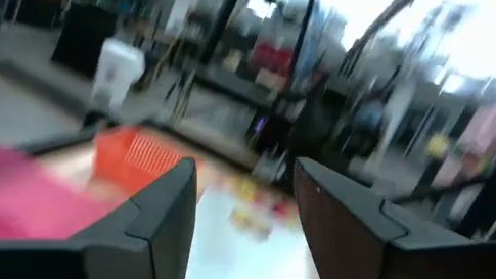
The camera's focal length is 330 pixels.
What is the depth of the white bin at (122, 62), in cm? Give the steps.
True size ~ 47.1 cm
Opposite edges: (96, 71), (136, 80)
Size in the image = sqrt((136 - 96)**2 + (80 - 71)**2) = 41 px
Distance from the camera = focal length * true size / size in the image = 330 * 47.1 / 41 = 379.1 cm
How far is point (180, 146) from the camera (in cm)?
78.1
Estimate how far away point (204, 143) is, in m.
0.821
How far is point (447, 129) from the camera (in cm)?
387.0
